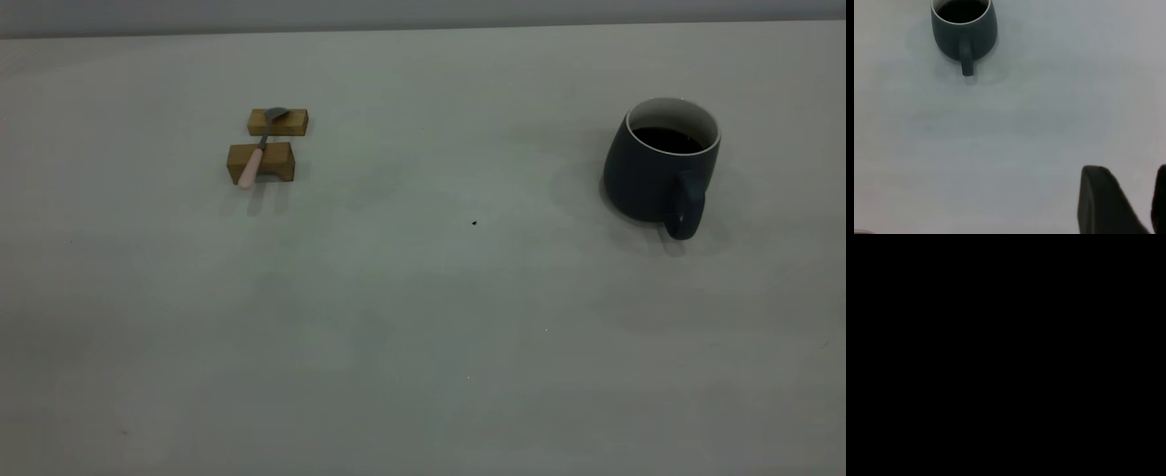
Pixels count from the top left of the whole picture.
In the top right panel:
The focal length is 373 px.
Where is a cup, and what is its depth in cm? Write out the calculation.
Location: (966, 38)
Edge pixels: (934, 32), (996, 23)
Span in the image = √((996 − 934)² + (32 − 23)²) = 63 px
Physical span ≈ 8.9 cm
Distance = focal length × physical span / span in the image = 373 × 8.9 / 63 = 52.7 cm
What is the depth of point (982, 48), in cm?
53.4
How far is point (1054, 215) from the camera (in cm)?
44.4
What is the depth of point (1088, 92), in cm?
52.3
